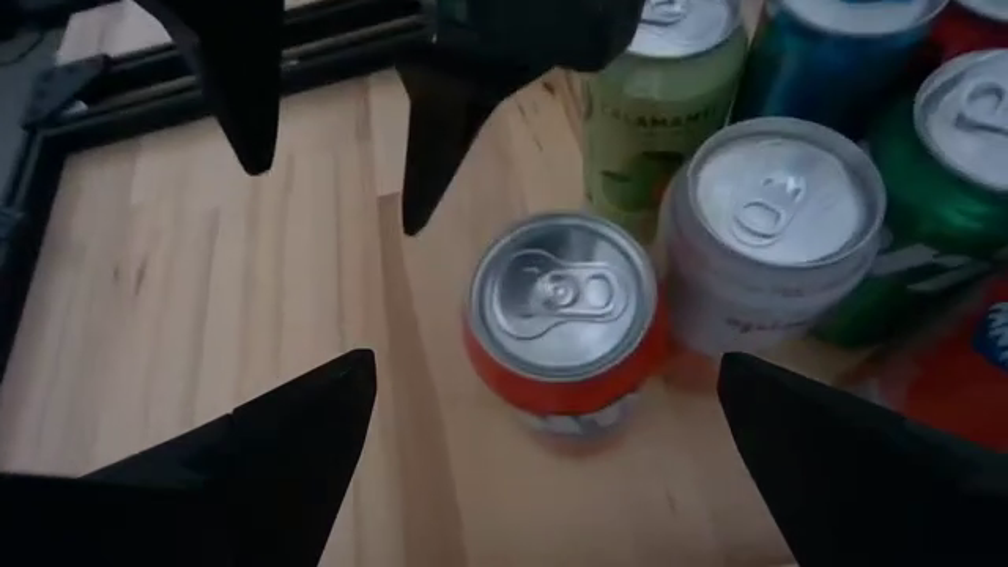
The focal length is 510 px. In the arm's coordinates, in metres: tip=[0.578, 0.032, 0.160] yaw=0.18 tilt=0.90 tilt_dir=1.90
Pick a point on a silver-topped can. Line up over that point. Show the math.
Silver-topped can: at (564, 340)
Spot straight below the gripper: (593, 490)
Gap right in the picture ~ 0.000 m
Gap up in the picture ~ 0.023 m
Picture right, in the arm's axes = (cos(yaw), sin(yaw)) = (cos(0.18), sin(0.18)) = (0.984, 0.179)
Picture up, in the arm's axes = (-sin(yaw), cos(yaw)) = (-0.179, 0.984)
Move = gap right * picture right + gap up * picture up = 0.000 * (0.984, 0.179) + 0.023 * (-0.179, 0.984) = (-0.004, 0.023) m
Goal = tip + move = (0.578, 0.032) + (-0.004, 0.023) = (0.574, 0.055) m
Length of the move = sqrt((-0.004)**2 + 0.023**2) = 0.023 m
Lined up to begin with (within 0.02 m)? 0.023 >= 0.02, so no
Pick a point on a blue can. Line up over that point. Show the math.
Blue can: at (835, 46)
Spot straight below the gripper: (593, 490)
Gap right in the picture ~ 0.097 m
Gap up in the picture ~ 0.113 m
Picture right, in the arm's axes = (cos(yaw), sin(yaw)) = (cos(0.18), sin(0.18)) = (0.984, 0.179)
Picture up, in the arm's axes = (-sin(yaw), cos(yaw)) = (-0.179, 0.984)
Move = gap right * picture right + gap up * picture up = 0.097 * (0.984, 0.179) + 0.113 * (-0.179, 0.984) = (0.075, 0.129) m
Goal = tip + move = (0.578, 0.032) + (0.075, 0.129) = (0.653, 0.161) m
Length of the move = sqrt(0.075**2 + 0.129**2) = 0.149 m
Lined up to begin with (within 0.02 m)? 0.149 >= 0.02, so no
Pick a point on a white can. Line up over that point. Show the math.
White can: at (775, 199)
Spot straight below the gripper: (593, 490)
Gap right in the picture ~ 0.066 m
Gap up in the picture ~ 0.060 m
Picture right, in the arm's axes = (cos(yaw), sin(yaw)) = (cos(0.18), sin(0.18)) = (0.984, 0.179)
Picture up, in the arm's axes = (-sin(yaw), cos(yaw)) = (-0.179, 0.984)
Move = gap right * picture right + gap up * picture up = 0.066 * (0.984, 0.179) + 0.060 * (-0.179, 0.984) = (0.054, 0.071) m
Goal = tip + move = (0.578, 0.032) + (0.054, 0.071) = (0.632, 0.103) m
Length of the move = sqrt(0.054**2 + 0.071**2) = 0.089 m
Lined up to begin with (within 0.02 m)? 0.089 >= 0.02, so no
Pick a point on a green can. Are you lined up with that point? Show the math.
Green can: at (939, 139)
Spot straight below the gripper: (593, 490)
Gap right in the picture ~ 0.116 m
Gap up in the picture ~ 0.075 m
Picture right, in the arm's axes = (cos(yaw), sin(yaw)) = (cos(0.18), sin(0.18)) = (0.984, 0.179)
Picture up, in the arm's axes = (-sin(yaw), cos(yaw)) = (-0.179, 0.984)
Move = gap right * picture right + gap up * picture up = 0.116 * (0.984, 0.179) + 0.075 * (-0.179, 0.984) = (0.101, 0.095) m
Goal = tip + move = (0.578, 0.032) + (0.101, 0.095) = (0.679, 0.127) m
Length of the move = sqrt(0.101**2 + 0.095**2) = 0.139 m
Lined up (within 0.02 m)? 0.139 >= 0.02, so no
